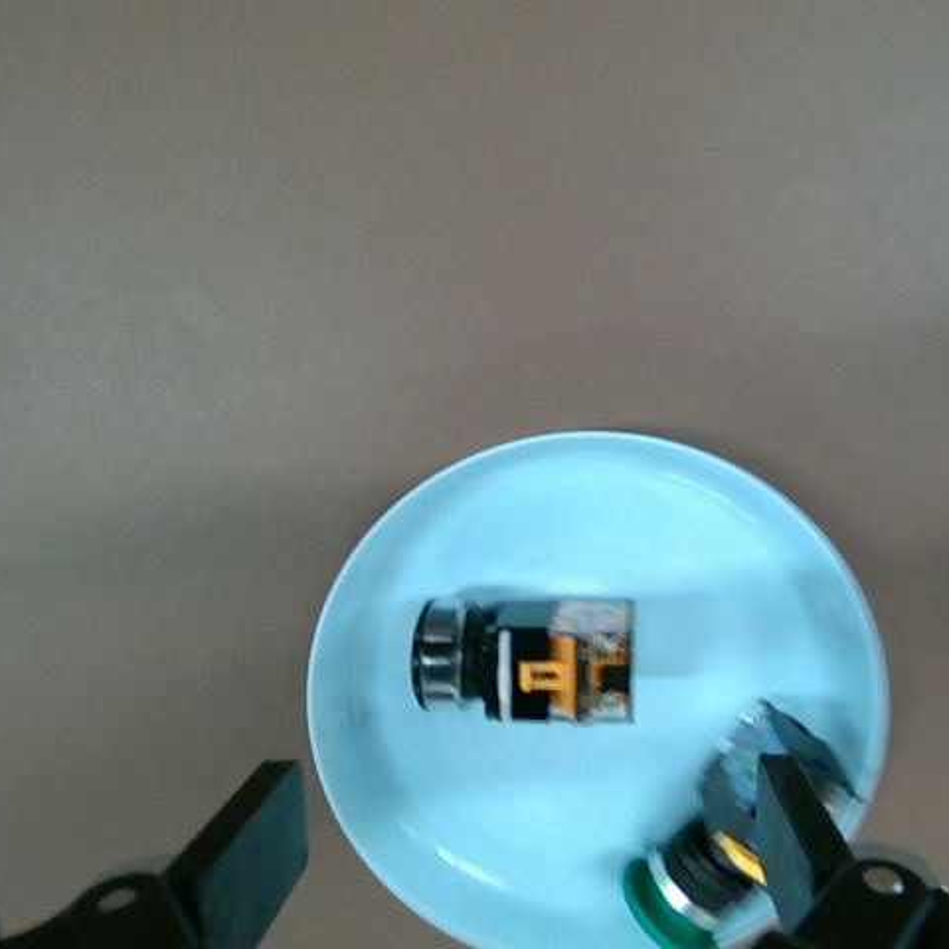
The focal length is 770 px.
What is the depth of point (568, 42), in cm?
23.4
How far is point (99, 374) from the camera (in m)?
0.255
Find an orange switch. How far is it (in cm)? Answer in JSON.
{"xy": [534, 671], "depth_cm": 22.5}
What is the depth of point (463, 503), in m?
0.251
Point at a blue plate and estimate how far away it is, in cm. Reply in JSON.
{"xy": [538, 493], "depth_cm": 25.1}
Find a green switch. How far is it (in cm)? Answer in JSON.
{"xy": [708, 880], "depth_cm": 24.2}
